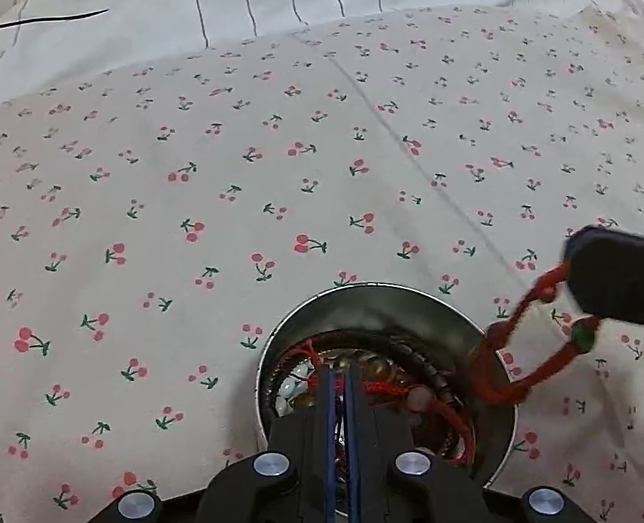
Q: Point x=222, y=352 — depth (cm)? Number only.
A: 19.4
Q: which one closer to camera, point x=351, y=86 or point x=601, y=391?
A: point x=601, y=391
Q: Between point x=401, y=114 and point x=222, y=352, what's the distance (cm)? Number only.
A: 21.6
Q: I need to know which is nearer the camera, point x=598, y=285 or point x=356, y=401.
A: point x=598, y=285
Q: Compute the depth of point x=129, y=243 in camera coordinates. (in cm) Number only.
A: 22.2
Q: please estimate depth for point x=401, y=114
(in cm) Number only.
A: 30.7
